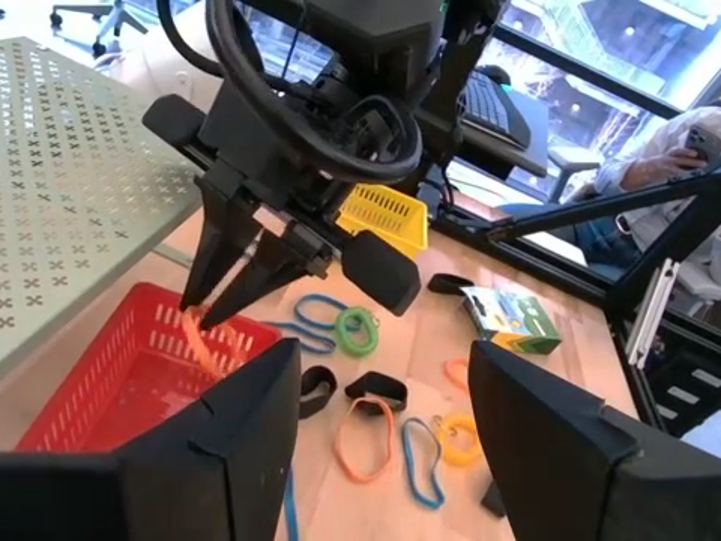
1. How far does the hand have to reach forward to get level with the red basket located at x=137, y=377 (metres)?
About 0.213 metres.
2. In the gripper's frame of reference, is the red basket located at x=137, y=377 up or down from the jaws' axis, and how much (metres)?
0.137 metres down.
